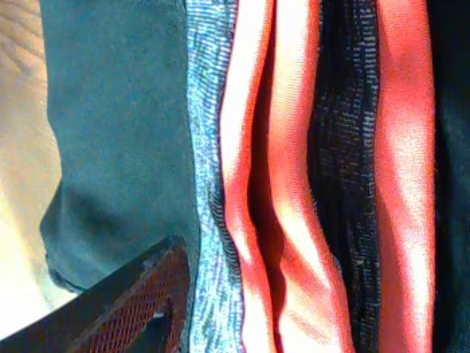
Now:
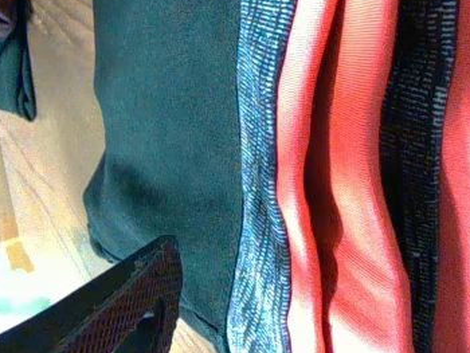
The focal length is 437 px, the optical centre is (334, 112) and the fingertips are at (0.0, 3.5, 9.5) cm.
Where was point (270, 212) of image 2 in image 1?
[221, 234]
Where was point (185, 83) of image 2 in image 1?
[139, 112]
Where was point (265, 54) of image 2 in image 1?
[207, 88]
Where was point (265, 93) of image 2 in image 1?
[209, 124]
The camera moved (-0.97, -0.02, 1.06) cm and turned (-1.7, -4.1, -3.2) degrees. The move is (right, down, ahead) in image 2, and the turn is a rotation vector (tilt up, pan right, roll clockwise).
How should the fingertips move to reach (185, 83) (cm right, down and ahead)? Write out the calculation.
Match in image 1: (139, 112)
Lens distortion: small
With the camera's turn undone = (139, 112) rotated by (1.7, 4.1, 3.2) degrees = (176, 89)
Disparity in x = 176 - 185 = -9 px, too small to triangulate
Estimated depth ~ 17.8 cm
Right of the camera = (x - centre x) * depth / focal length = (185 - 334) * 17.8 / 437 = -6.1 cm
Down from the camera = (y - centre y) * depth / focal length = (83 - 112) * 17.8 / 437 = -1.2 cm
From the fingertips = (right, down, depth) - fingertips = (-6.1, -1.2, 17.8) - (0.0, 3.5, 9.5) = (-6.1, -4.7, 8.3) cm
Between the fingers? no
